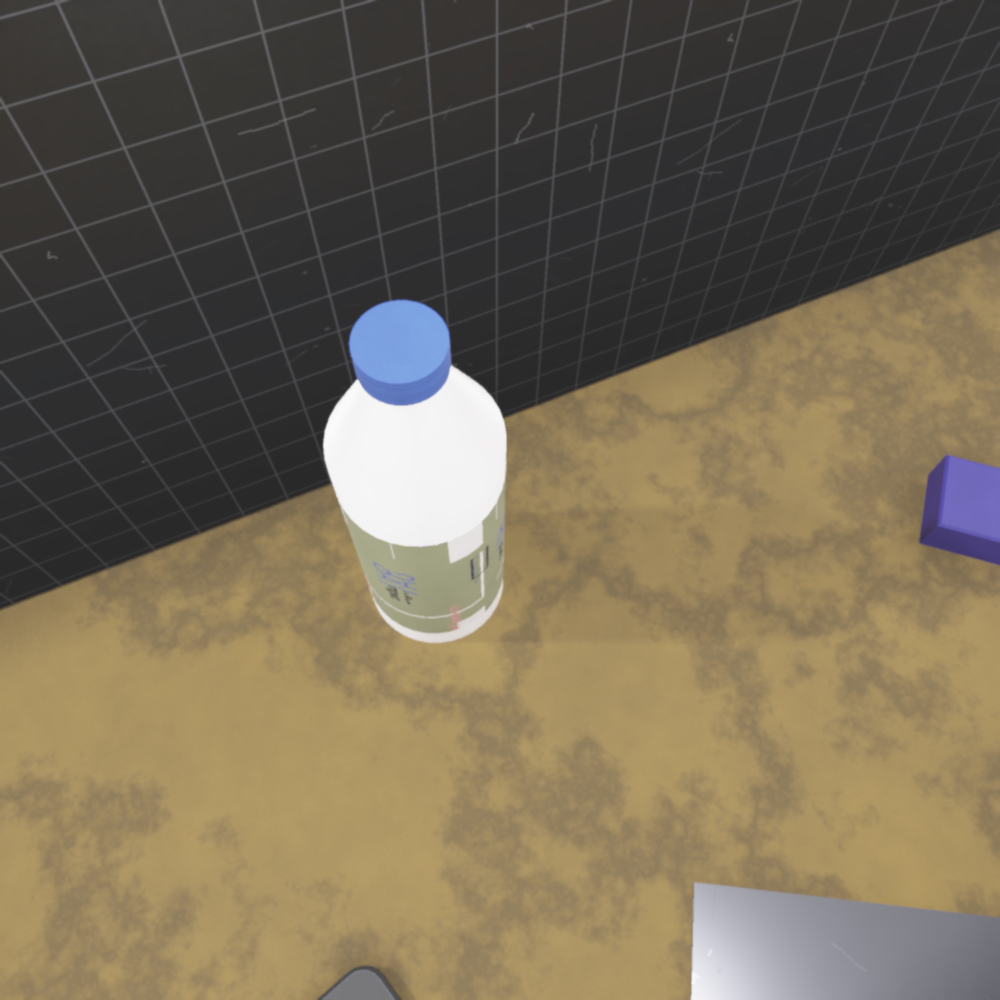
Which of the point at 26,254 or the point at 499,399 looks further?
the point at 499,399

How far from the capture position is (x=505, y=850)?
0.421m

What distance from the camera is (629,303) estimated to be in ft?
2.269

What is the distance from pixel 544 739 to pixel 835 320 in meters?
0.289

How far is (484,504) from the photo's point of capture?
345 mm

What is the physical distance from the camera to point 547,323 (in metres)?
0.669

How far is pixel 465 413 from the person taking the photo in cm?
31.8

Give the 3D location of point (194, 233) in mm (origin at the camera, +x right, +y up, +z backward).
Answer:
(-149, 130, -465)

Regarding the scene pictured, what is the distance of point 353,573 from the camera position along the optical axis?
1.561ft

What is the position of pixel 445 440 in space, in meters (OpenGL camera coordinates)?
(-0.018, 0.020, -0.314)

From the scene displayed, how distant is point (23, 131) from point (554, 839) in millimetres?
369

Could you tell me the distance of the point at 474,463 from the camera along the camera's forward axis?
32.7 centimetres

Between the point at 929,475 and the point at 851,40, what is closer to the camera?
the point at 929,475

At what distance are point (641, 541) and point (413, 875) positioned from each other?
0.192 meters

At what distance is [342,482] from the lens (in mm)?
333

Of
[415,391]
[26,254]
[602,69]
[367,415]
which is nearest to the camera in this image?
[415,391]
